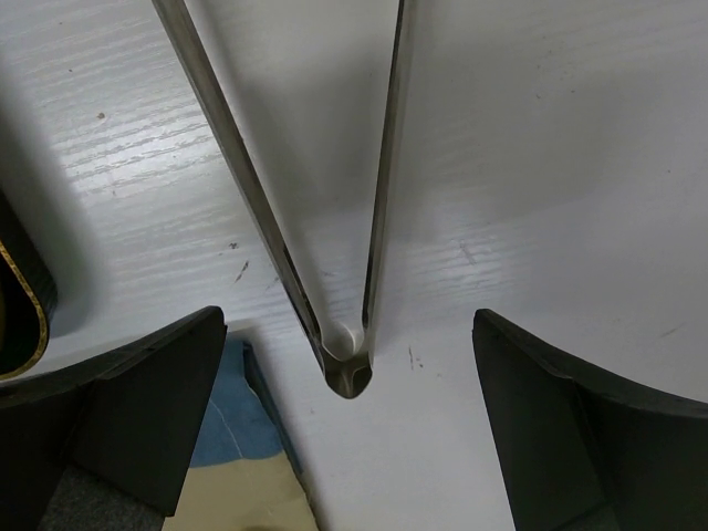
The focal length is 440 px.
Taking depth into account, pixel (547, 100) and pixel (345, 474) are 0.20 m apart.
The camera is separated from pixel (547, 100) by 0.16 m.
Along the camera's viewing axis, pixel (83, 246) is 0.17 m out.
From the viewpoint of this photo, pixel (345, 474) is 0.23 m away.
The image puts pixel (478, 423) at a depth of 0.22 m.
